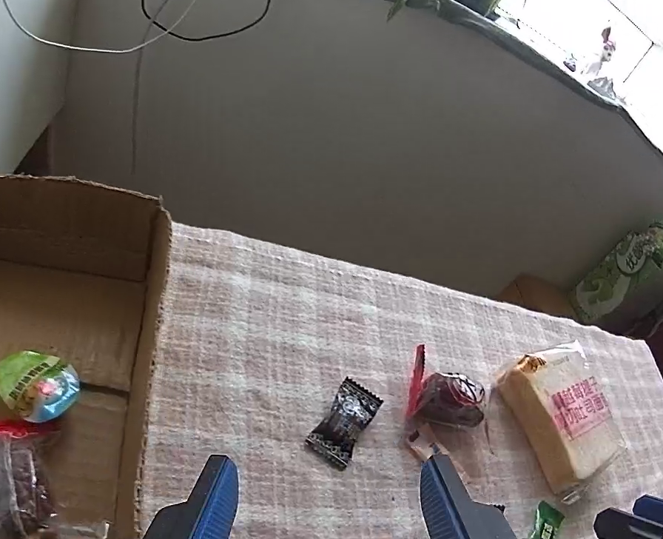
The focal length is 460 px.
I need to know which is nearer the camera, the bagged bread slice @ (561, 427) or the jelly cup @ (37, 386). the jelly cup
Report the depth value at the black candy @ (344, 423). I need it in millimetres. Maybe 250 millimetres.
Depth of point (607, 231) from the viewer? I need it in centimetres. Approximately 87.6 centimetres.
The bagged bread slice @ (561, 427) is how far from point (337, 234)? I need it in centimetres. Around 58.5 centimetres, point to point.
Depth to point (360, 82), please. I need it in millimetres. Somewhere near 627 millimetres.
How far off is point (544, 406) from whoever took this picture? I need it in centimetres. It's about 29.8 centimetres away.
